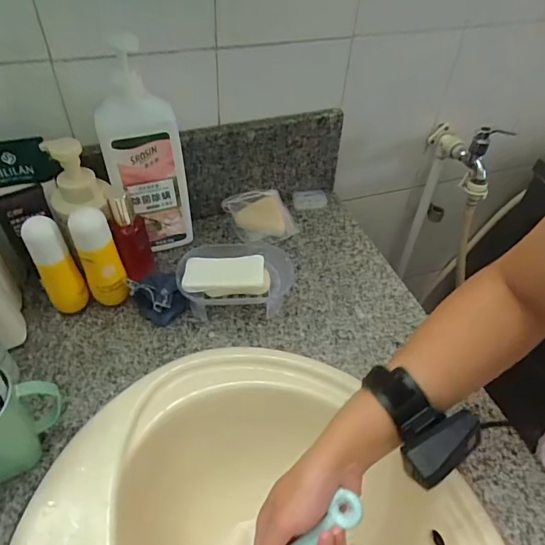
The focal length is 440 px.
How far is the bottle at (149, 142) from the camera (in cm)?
59.0
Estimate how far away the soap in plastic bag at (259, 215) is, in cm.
72.3
